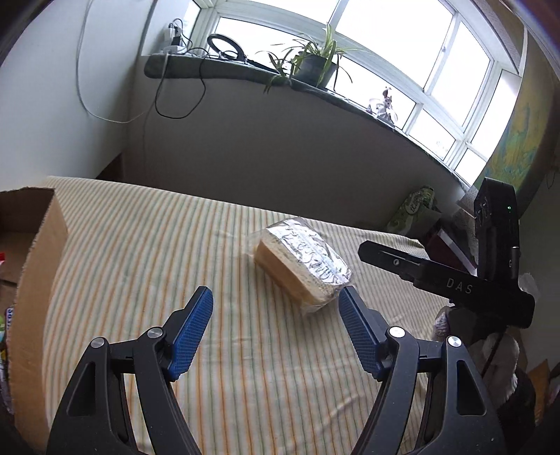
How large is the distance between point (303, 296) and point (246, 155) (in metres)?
0.541

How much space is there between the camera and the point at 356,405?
0.153 m

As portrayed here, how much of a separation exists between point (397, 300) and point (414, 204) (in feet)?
2.224

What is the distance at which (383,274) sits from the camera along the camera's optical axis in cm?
31.6

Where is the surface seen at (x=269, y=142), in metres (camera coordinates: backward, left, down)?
(-0.619, 0.019, -0.277)

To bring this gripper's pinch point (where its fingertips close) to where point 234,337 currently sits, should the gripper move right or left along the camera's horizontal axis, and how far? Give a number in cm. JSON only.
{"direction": "left", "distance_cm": 3.8}

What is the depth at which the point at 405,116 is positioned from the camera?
128.6 centimetres

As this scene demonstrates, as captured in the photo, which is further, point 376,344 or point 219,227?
point 219,227

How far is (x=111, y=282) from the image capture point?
0.165 m

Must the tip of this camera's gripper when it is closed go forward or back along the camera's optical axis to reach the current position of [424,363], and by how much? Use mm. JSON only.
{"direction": "back", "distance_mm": 74}

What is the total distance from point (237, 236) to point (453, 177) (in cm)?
109.2

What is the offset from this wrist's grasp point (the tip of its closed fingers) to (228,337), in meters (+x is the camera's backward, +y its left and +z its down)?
(-0.046, 0.043, 0.061)

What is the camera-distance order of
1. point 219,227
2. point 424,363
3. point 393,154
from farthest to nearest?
1. point 393,154
2. point 219,227
3. point 424,363

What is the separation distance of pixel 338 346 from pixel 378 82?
1.612m

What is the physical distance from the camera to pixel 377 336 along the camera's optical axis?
0.234ft

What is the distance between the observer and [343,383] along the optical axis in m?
0.171

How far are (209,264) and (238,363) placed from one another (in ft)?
0.363

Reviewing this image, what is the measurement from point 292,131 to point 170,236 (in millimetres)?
516

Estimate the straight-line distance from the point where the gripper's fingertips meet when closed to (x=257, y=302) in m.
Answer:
0.095

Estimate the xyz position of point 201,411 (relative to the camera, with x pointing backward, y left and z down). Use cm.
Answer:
(-11.8, 5.8, 14.0)

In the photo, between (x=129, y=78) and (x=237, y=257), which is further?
(x=129, y=78)

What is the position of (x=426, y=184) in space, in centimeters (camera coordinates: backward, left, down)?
(-78.8, -68.1, -21.9)

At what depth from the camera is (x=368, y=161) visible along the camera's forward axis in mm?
696

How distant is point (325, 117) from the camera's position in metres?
0.582

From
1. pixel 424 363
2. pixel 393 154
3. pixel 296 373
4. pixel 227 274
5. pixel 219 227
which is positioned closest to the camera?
pixel 424 363

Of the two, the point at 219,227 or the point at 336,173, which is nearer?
the point at 219,227

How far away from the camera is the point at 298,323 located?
212 millimetres
